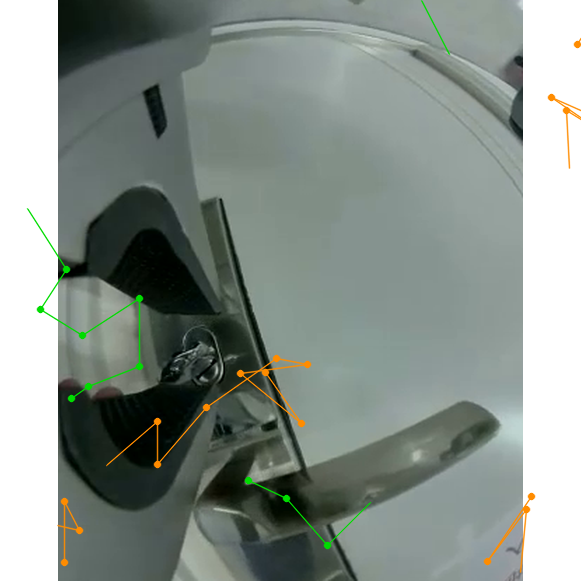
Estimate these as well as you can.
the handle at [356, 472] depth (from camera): 6 centimetres
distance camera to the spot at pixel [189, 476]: 6 centimetres
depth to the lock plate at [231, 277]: 15 centimetres
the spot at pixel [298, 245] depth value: 17 centimetres
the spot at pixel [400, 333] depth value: 14 centimetres
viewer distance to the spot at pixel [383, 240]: 17 centimetres
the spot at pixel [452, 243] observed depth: 17 centimetres
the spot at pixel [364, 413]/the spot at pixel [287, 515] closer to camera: the spot at pixel [287, 515]
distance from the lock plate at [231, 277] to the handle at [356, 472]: 14 centimetres
